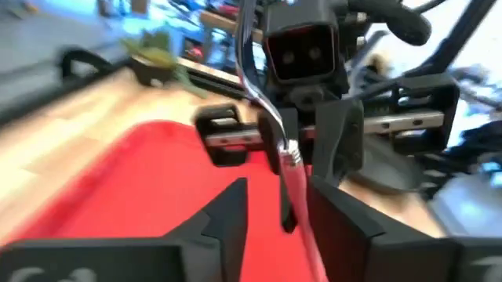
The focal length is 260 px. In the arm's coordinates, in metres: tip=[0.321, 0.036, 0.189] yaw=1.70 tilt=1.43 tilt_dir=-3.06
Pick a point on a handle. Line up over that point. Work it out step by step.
Handle: at (294, 184)
Spot straight below the gripper: below the picture
Gap right in the picture ≈ 0.011 m
Gap up in the picture ≈ 0.011 m
Picture right, in the arm's axes = (cos(yaw), sin(yaw)) = (cos(1.70), sin(1.70)) = (-0.129, 0.992)
Picture up, in the arm's axes = (-sin(yaw), cos(yaw)) = (-0.992, -0.129)
Move = gap right · picture right + gap up · picture up = 0.011 · (-0.129, 0.992) + 0.011 · (-0.992, -0.129) = (-0.012, 0.009) m
Target = tip + move = (0.321, 0.036) + (-0.012, 0.009) = (0.309, 0.045) m
Distance to move = √((-0.012)² + 0.009²) = 0.015 m
Lined up already (within 0.02 m)? 0.015 < 0.02, so yes
